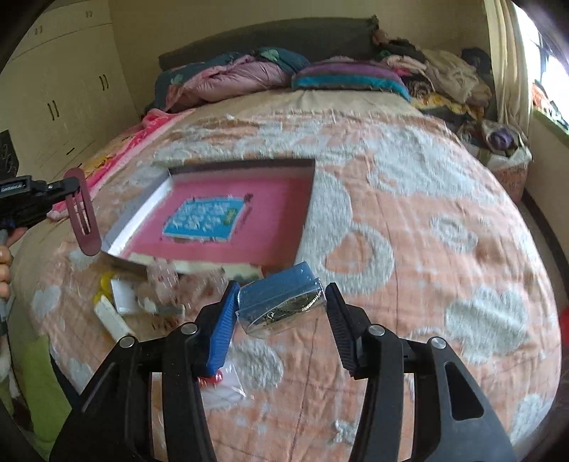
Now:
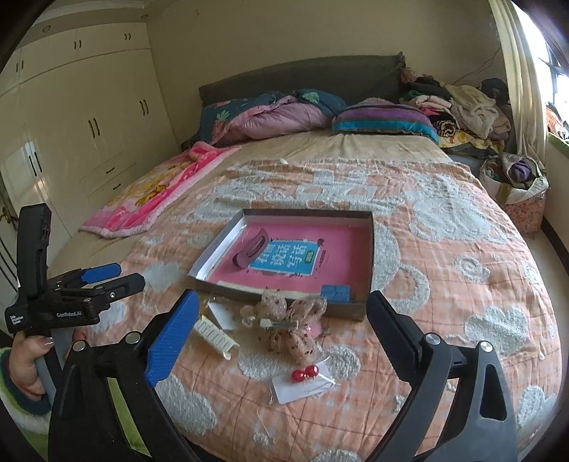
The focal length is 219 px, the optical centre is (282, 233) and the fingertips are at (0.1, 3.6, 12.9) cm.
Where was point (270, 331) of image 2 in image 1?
[157, 318]
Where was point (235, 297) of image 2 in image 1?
[140, 272]
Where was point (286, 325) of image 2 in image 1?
[171, 311]
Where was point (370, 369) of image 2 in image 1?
[298, 379]
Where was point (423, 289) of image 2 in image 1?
[384, 260]
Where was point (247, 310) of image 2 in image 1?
[144, 289]
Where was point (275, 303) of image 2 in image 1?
[158, 280]
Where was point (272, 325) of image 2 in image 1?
[157, 310]
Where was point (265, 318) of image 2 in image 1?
[150, 300]
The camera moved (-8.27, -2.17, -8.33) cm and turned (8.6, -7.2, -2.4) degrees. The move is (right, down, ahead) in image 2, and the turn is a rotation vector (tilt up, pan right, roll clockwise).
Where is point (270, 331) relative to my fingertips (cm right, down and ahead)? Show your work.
Same point in image 1: (157, 318)
Lens distortion: too large to triangulate
Depth by eye ≈ 24.9 cm
Right of the camera ≈ -1.5 cm
Down from the camera ≈ 12.0 cm
From the fingertips = (right, down, depth) − fingertips = (-1.5, 12.0, 24.9) − (0.1, 3.6, 12.9) = (-1.6, 8.4, 12.0) cm
If I closed now, would that point be between the fingertips? no
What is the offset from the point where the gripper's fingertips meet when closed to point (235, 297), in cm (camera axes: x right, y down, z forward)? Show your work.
Same point in image 1: (140, 272)
Lens distortion: too large to triangulate
Depth by eye ≈ 33.2 cm
Right of the camera ≈ -7.5 cm
Down from the camera ≈ 10.2 cm
From the fingertips = (right, down, depth) − fingertips = (-7.5, 10.2, 33.2) − (0.1, 3.6, 12.9) = (-7.6, 6.6, 20.3) cm
If I closed now, would that point be between the fingertips? no
